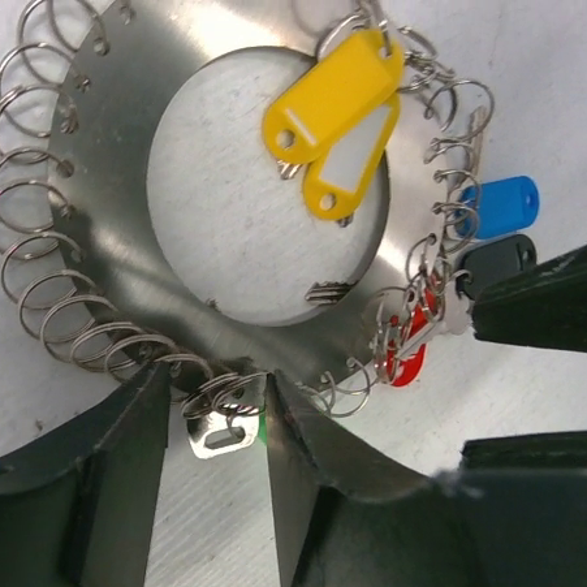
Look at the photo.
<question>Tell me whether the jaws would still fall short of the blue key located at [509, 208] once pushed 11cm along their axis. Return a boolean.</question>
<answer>False</answer>
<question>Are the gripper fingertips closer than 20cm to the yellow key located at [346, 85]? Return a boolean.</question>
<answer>True</answer>
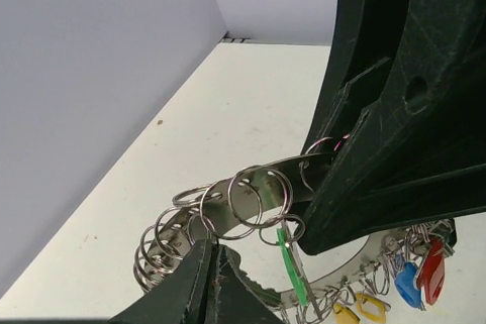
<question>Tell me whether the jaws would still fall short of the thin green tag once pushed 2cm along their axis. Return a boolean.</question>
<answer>False</answer>
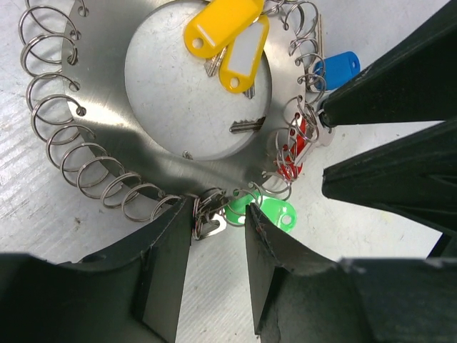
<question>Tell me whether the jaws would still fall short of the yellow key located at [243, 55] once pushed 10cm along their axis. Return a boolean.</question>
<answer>False</answer>
